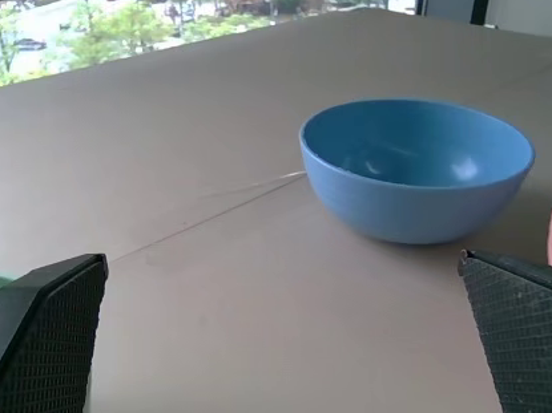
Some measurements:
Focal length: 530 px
Compute the depth of pixel (237, 263) in camera coordinates. In cm, please. Leave out the unit.
31.0
Compute the depth of pixel (217, 69) in camera coordinates. In cm, please. Leave out the unit.
65.5
Compute the depth of pixel (53, 400) in camera coordinates. In cm, please. Leave out the unit.
7.2
Compute the depth of pixel (76, 71) in camera coordinates. In cm, please. Leave out the unit.
66.7
Compute the depth of pixel (11, 409) in camera coordinates. In cm, please. Leave out the unit.
6.1
Compute the depth of pixel (129, 112) in camera coordinates. In cm, please. Leave out the unit.
53.4
From the camera, how far is pixel (413, 384) in cm? Leave out the unit.
23.3
Estimate how far pixel (237, 263) lies from pixel (413, 384) in the physical scene. In cm, please. Leave out the unit.
12.2
